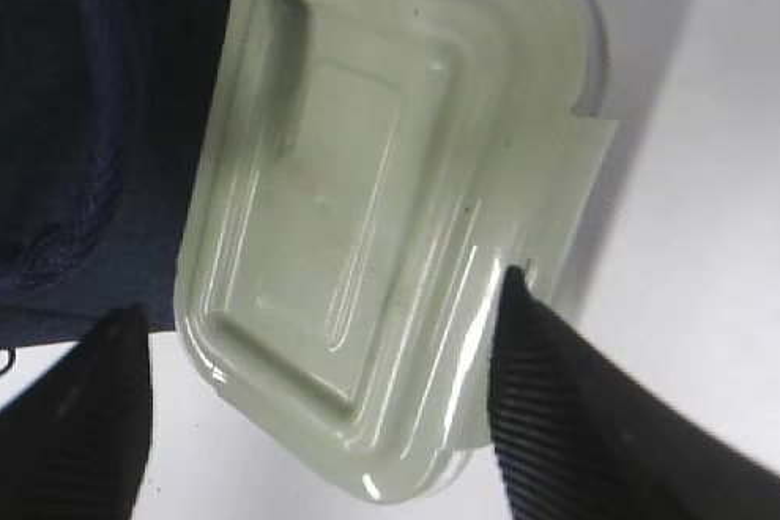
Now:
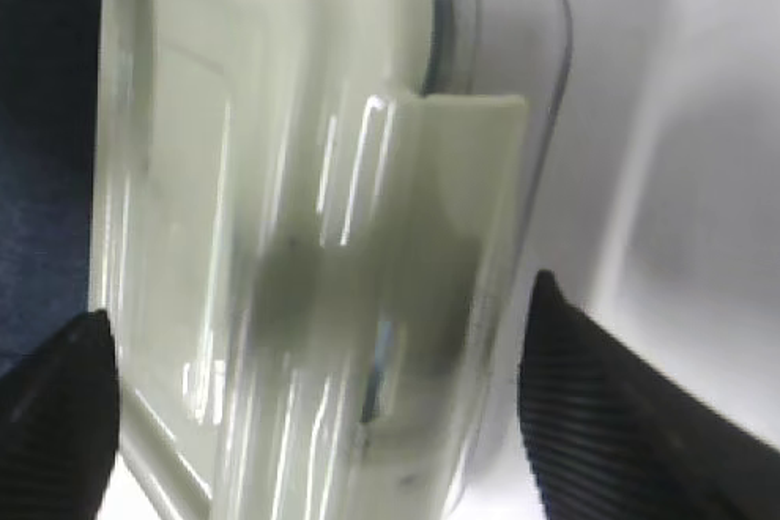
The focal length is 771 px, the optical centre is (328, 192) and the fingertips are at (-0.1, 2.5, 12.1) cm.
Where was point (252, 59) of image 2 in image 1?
[439, 83]
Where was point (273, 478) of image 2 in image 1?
[427, 370]
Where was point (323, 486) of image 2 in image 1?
[465, 371]
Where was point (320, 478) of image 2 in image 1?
[465, 365]
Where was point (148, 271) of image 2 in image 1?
[277, 233]
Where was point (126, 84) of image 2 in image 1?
[269, 88]
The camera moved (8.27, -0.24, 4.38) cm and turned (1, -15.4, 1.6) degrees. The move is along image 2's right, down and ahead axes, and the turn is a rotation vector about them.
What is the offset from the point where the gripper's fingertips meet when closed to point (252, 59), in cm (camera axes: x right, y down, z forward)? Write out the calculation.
Same point in image 1: (439, 83)
Lens distortion: small
Without the rotation = (439, 83) rotated by (-1, 15.4, -1.6) degrees = (661, 82)
Parallax in x = 661 - 252 = 409 px
Pixels from centre = 661 - 328 = 333 px
Depth = (focal length × move right - pixels from centre × move ahead) / parallax = (771 × 8.27 - 333 × 4.38) / 409 = (6376.17 - 1458.54) / 409 = 4917.63 / 409 = 12.0 cm
Right of the camera = (x - centre x) × depth / focal length = (252 - 328) × 12.0 / 771 = -1.2 cm
Down from the camera = (y - centre y) × depth / focal length = (59 - 192) × 12.0 / 771 = -2.1 cm
Offset = (right, down, depth) - fingertips = (-1.2, -2.1, 12.0) - (-0.1, 2.5, 12.1) = (-1.1, -4.6, -0.1) cm
Would the fingertips close on that exact spot? no
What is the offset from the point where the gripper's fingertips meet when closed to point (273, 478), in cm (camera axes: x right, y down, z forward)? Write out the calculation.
Same point in image 1: (427, 370)
Lens distortion: small
Without the rotation = (427, 370) rotated by (-1, 15.4, -1.6) degrees = (657, 392)
Parallax in x = 657 - 273 = 384 px
Pixels from centre = 657 - 328 = 329 px
Depth = (focal length × move right - pixels from centre × move ahead) / parallax = (771 × 8.27 - 329 × 4.38) / 384 = (6376.17 - 1441.02) / 384 = 4935.15 / 384 = 12.9 cm
Right of the camera = (x - centre x) × depth / focal length = (273 - 328) × 12.9 / 771 = -0.9 cm
Down from the camera = (y - centre y) × depth / focal length = (478 - 192) × 12.9 / 771 = 4.8 cm
Offset = (right, down, depth) - fingertips = (-0.9, 4.8, 12.9) - (-0.1, 2.5, 12.1) = (-0.8, 2.3, 0.8) cm
Would the fingertips close on that exact spot? no
